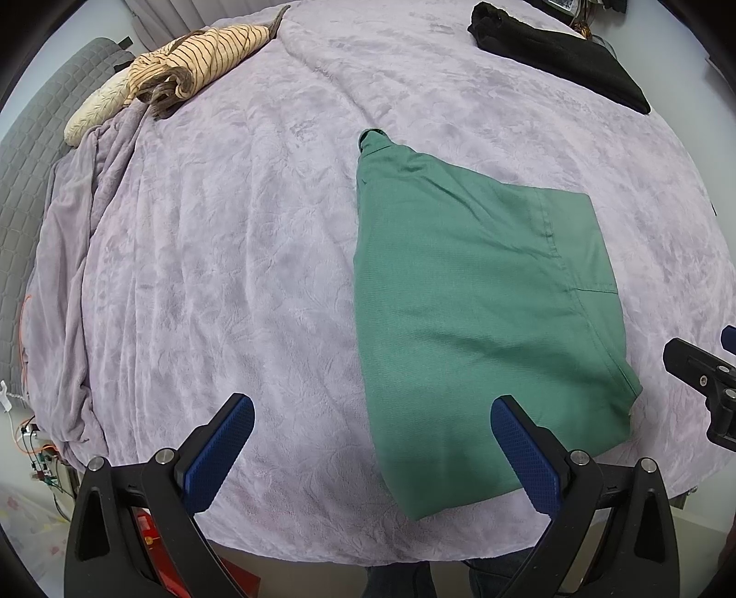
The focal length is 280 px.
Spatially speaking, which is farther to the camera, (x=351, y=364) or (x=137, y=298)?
(x=137, y=298)

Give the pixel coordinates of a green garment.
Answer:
(478,312)

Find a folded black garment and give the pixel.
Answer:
[556,50]

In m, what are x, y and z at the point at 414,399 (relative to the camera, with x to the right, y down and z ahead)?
(0.036, 0.071, 0.225)

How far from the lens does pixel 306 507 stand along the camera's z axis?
0.726ft

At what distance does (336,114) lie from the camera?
13.44 inches

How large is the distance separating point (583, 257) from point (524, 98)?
30.3cm

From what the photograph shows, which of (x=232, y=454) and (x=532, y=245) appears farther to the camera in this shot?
(x=532, y=245)

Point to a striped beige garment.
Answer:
(198, 60)

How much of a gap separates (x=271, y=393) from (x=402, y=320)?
0.141 metres

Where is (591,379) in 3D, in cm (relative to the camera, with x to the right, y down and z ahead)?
(20.2, 6.1, 19.7)

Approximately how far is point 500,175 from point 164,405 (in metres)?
0.492

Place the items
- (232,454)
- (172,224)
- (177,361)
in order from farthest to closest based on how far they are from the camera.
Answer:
(172,224) → (177,361) → (232,454)

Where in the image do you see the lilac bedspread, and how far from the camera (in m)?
(229,257), 0.303 m

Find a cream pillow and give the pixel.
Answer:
(96, 111)

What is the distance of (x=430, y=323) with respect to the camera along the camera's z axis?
24.1cm

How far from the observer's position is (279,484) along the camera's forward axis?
229 millimetres

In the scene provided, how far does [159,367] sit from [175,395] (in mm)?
45

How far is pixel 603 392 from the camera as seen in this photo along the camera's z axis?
0.633 ft

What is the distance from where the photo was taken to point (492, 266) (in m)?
0.248

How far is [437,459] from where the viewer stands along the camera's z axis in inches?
8.20

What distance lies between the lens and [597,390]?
194mm
